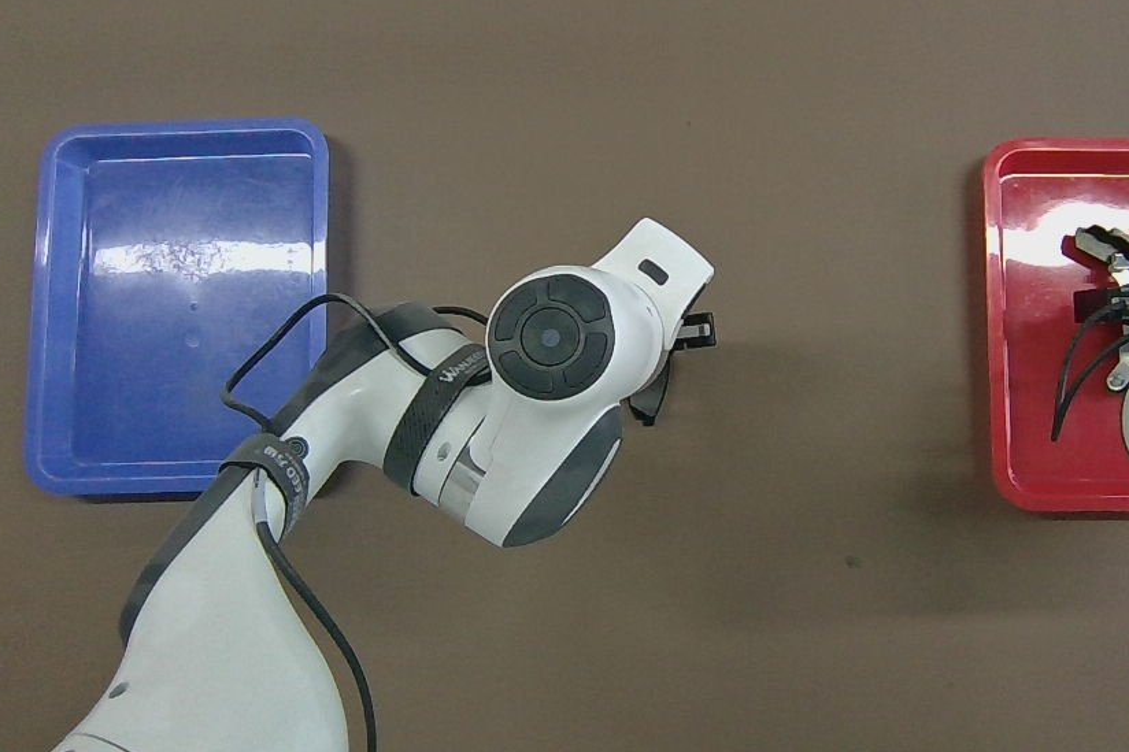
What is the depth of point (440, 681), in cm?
81.7
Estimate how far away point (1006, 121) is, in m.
0.881
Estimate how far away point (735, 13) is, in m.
0.889
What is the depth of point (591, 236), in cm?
87.5
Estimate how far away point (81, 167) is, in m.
0.867
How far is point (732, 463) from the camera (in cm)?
84.4
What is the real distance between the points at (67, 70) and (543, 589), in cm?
66.2
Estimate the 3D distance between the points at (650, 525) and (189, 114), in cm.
57.5
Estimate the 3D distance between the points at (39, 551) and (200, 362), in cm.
21.8
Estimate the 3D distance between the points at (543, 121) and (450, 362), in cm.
39.4
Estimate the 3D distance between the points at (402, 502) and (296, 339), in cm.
17.6
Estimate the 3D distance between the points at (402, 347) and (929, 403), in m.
0.494
